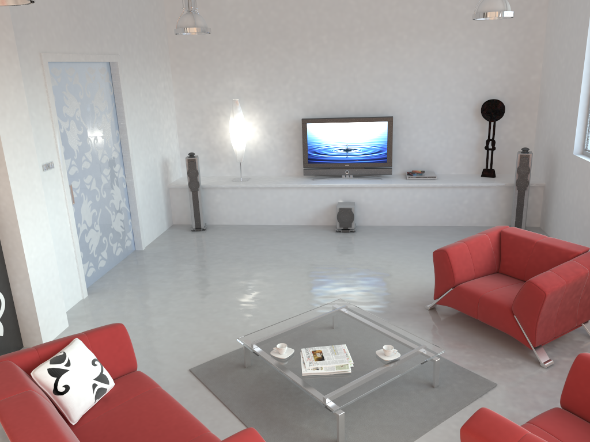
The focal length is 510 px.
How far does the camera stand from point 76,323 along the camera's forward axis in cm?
502

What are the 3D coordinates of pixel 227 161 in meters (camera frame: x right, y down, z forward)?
(-1.09, -0.97, 8.31)

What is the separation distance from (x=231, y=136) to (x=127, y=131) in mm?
1771

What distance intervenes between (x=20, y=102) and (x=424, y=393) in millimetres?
3992

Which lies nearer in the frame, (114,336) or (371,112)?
(114,336)

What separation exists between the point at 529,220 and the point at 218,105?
4.97 m

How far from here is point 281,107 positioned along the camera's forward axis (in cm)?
794

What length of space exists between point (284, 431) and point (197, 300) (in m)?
2.29

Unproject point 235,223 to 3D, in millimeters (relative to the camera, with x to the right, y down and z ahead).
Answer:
(-920, 31, 7963)

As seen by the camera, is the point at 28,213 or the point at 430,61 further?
the point at 430,61

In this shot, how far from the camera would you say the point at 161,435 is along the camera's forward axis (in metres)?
2.85

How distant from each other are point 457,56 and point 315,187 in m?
2.78

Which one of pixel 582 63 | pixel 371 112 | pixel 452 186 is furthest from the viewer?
pixel 371 112

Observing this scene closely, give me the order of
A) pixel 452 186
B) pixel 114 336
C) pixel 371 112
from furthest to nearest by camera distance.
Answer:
pixel 371 112 > pixel 452 186 > pixel 114 336

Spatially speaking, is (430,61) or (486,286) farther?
(430,61)

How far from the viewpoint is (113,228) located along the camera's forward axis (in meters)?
6.41

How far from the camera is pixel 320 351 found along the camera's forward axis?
3.76 metres

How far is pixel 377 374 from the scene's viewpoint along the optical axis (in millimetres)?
3512

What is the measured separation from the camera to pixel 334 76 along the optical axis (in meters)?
7.69

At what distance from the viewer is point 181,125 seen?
8245 mm

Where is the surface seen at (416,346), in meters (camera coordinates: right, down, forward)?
(0.91, 0.94, 3.83)

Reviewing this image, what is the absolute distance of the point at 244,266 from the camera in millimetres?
6284

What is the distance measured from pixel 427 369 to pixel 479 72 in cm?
499
